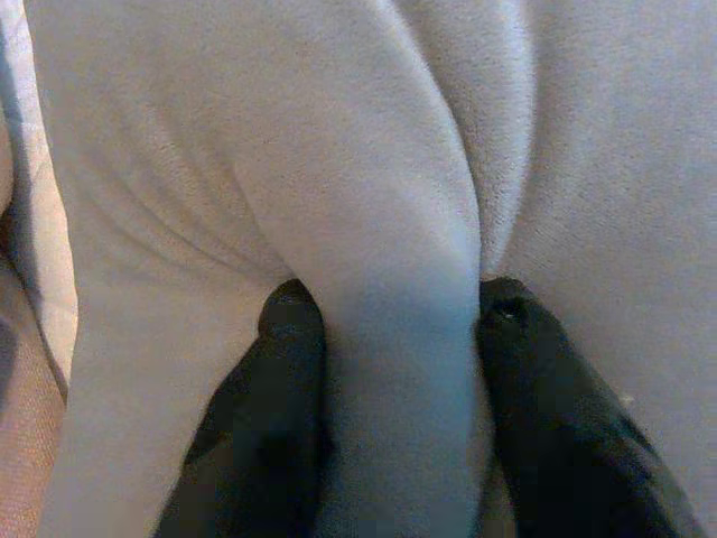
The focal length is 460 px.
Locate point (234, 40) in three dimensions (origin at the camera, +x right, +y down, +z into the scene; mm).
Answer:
(-20, -37, 72)

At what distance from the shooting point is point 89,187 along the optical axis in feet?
0.355

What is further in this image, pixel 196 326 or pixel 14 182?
pixel 14 182

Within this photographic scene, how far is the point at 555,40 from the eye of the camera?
75mm

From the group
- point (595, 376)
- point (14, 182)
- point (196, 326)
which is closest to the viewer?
point (595, 376)

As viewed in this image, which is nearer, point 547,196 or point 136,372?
point 547,196

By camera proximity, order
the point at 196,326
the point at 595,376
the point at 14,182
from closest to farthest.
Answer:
the point at 595,376 < the point at 196,326 < the point at 14,182

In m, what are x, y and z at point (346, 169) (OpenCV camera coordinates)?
(-0.002, -0.016, 0.073)

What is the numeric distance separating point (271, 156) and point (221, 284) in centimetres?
3.8

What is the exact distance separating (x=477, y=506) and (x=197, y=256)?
75 mm

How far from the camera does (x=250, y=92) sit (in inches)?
2.93

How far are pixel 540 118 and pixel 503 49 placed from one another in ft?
0.045

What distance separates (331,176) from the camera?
74 mm

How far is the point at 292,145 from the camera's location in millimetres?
74

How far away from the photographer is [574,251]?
0.087 metres

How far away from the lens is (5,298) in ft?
0.726

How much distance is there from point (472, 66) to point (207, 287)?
0.072 meters

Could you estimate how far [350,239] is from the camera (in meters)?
0.076

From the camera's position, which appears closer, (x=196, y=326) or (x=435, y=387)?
(x=435, y=387)

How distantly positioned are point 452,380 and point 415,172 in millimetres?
35

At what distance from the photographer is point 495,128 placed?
0.257ft

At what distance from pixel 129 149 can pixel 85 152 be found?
17 millimetres

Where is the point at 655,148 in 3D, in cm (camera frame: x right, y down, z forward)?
(5.1, -2.1, 7.9)
